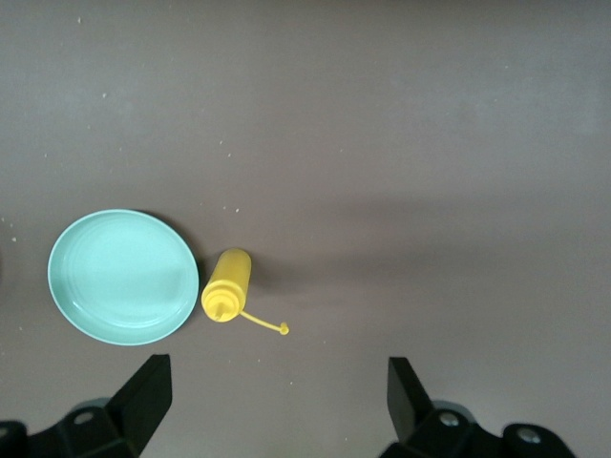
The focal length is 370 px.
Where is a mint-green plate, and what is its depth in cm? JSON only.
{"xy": [124, 279], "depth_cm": 52.7}
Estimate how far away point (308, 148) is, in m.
0.51
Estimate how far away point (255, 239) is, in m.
0.54
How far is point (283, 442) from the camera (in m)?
0.62
